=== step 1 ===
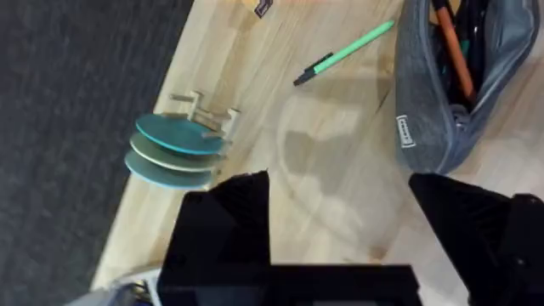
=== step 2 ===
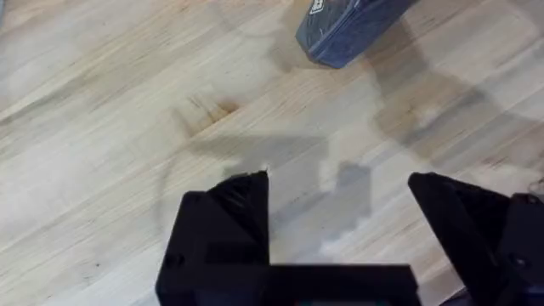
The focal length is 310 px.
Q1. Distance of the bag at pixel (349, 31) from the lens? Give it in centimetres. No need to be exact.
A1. ~34 centimeters

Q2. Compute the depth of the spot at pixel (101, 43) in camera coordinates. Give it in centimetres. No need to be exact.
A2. ~39 centimeters

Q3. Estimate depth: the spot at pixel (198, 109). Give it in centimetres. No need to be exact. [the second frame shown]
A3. ~40 centimeters

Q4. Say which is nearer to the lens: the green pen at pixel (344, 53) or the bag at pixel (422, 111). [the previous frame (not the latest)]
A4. the bag

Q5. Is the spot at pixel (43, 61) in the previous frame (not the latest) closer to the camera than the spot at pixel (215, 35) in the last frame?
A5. no

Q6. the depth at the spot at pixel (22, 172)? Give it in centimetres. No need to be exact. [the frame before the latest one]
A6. ~182 centimeters

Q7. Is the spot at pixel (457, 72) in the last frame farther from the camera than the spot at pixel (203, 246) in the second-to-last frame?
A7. yes

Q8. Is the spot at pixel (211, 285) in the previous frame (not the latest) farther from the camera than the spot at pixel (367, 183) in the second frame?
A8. no

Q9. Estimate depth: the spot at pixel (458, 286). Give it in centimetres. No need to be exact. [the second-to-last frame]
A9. ~39 centimeters

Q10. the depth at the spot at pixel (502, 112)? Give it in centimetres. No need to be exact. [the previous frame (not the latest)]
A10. ~36 centimeters

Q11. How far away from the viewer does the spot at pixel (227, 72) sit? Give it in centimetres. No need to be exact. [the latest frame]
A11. ~40 centimeters

